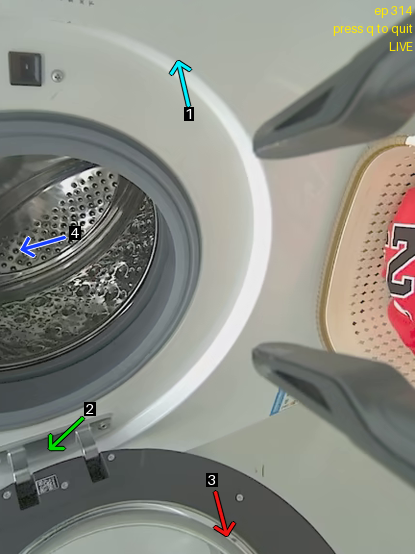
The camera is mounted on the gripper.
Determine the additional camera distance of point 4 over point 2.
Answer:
0.239 meters.
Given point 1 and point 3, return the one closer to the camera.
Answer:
Point 1.
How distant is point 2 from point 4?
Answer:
0.350 meters.
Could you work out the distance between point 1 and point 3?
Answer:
0.423 meters.
